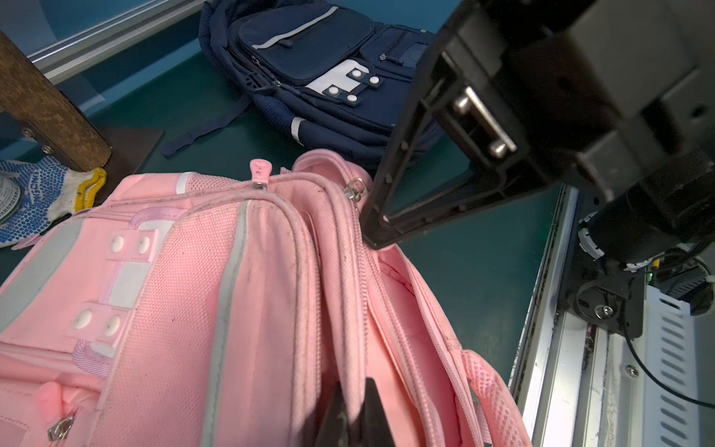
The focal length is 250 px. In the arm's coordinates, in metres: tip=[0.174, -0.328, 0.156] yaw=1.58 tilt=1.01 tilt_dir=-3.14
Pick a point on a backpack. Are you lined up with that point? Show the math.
Backpack: pixel (207, 315)
Spot straight below the gripper: (354, 372)
Error right in the image ≈ -0.076 m
Error up in the image ≈ 0.026 m
Image right, in the arm's axes = (cos(yaw), sin(yaw)) = (cos(1.58), sin(1.58)) = (-0.009, 1.000)
Image up, in the arm's axes = (-sin(yaw), cos(yaw)) = (-1.000, -0.009)
Move = error right × image right + error up × image up = -0.076 × (-0.009, 1.000) + 0.026 × (-1.000, -0.009) = (-0.025, -0.076) m
Target = tip + move = (0.174, -0.328) + (-0.025, -0.076) = (0.149, -0.404) m
Distance to move = √((-0.025)² + (-0.076)²) = 0.080 m
Lined up (within 0.02 m)? 0.080 ≥ 0.02, so no
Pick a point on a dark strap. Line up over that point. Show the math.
Dark strap: pixel (222, 121)
Spot straight below the gripper: (354, 372)
Error right in the image ≈ -0.196 m
Error up in the image ≈ 0.318 m
Image right, in the arm's axes = (cos(yaw), sin(yaw)) = (cos(1.58), sin(1.58)) = (-0.009, 1.000)
Image up, in the arm's axes = (-sin(yaw), cos(yaw)) = (-1.000, -0.009)
Move = error right × image right + error up × image up = -0.196 × (-0.009, 1.000) + 0.318 × (-1.000, -0.009) = (-0.316, -0.199) m
Target = tip + move = (0.174, -0.328) + (-0.316, -0.199) = (-0.142, -0.527) m
Distance to move = √((-0.316)² + (-0.199)²) = 0.373 m
Lined up already (within 0.02 m)? 0.373 ≥ 0.02, so no
